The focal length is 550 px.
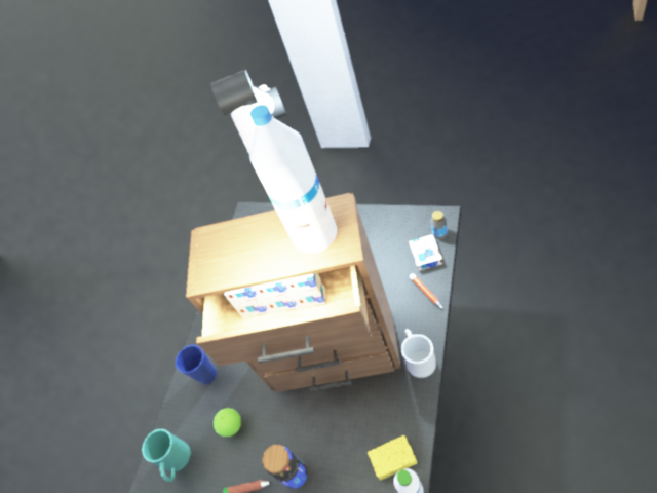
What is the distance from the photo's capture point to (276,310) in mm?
1111

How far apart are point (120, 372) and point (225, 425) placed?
116.4 centimetres

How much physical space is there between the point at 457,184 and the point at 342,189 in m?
0.532

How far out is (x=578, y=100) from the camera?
257.2cm

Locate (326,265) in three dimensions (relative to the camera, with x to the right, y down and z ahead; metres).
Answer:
(-0.003, 0.035, 1.008)

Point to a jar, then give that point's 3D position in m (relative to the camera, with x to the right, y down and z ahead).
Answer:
(284,466), at (-0.093, 0.471, 1.180)

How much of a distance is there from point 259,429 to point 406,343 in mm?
433

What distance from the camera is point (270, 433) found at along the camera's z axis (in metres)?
1.384

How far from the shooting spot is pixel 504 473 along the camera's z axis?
5.781 feet

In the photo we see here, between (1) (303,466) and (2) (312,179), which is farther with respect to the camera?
(1) (303,466)

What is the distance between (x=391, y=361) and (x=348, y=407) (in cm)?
15.8

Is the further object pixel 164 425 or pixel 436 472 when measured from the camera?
pixel 436 472

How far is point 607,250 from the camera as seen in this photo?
6.927 feet

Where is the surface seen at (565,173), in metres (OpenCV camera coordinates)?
(1.012, -0.314, 2.359)

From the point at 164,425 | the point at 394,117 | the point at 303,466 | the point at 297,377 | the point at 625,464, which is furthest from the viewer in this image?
the point at 394,117

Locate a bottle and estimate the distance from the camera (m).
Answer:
(438, 225), 1.536 m

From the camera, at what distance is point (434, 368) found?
1371 mm

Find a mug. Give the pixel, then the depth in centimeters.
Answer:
[419,352], 140.4 centimeters

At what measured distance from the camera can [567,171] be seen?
2363 mm

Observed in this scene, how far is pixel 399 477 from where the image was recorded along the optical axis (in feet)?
3.697
